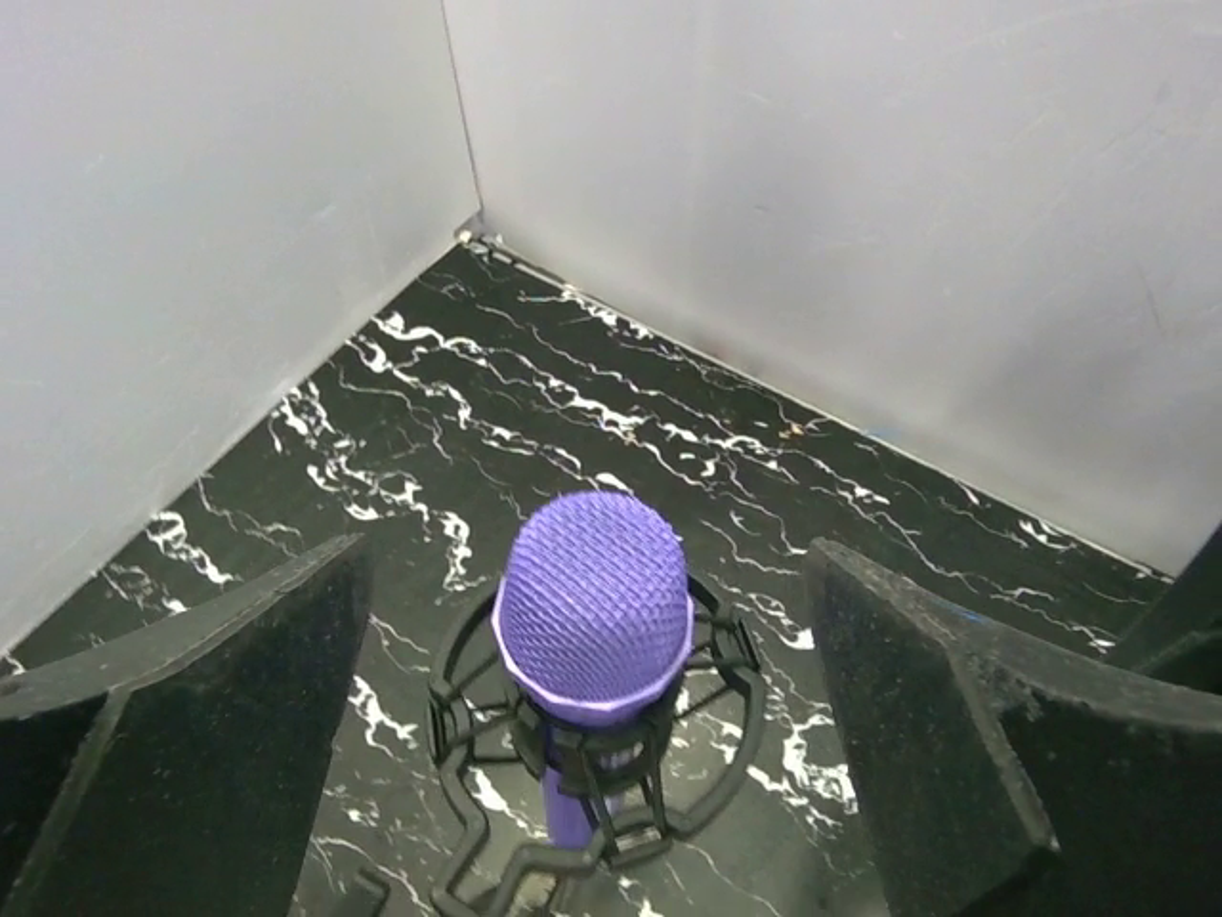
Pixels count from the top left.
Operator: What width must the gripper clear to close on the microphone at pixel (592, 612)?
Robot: Looks like 48 millimetres.
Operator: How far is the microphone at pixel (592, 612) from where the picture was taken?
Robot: Close to 162 millimetres.
